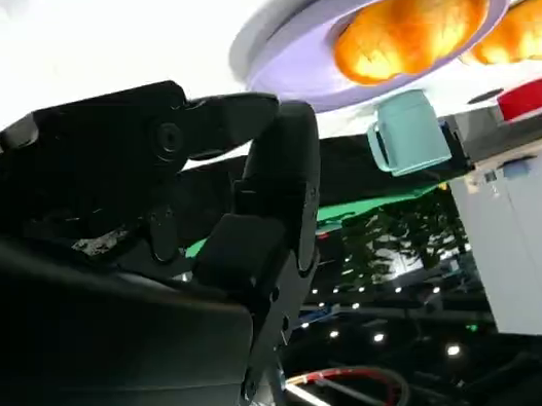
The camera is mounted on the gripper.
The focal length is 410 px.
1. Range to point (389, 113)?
roughly 0.516 m
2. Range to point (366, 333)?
roughly 4.496 m
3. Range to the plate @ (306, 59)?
roughly 0.309 m
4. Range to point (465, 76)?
roughly 0.518 m
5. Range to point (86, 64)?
roughly 0.238 m
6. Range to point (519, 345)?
roughly 3.801 m
